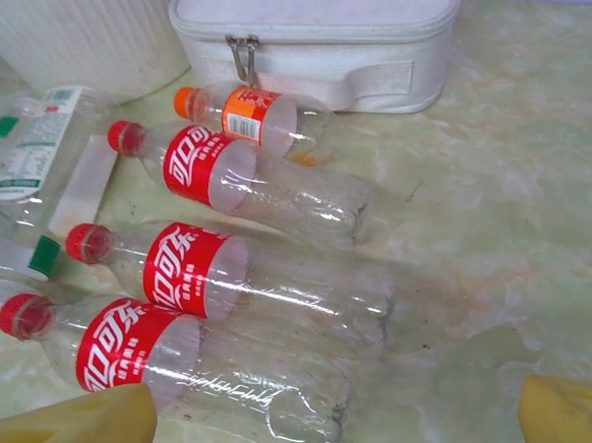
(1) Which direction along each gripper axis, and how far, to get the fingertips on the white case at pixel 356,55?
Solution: right by 22 millimetres, up by 78 millimetres and forward by 297 millimetres
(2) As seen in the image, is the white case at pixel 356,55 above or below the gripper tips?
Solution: above
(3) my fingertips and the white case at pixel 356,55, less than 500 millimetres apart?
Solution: yep
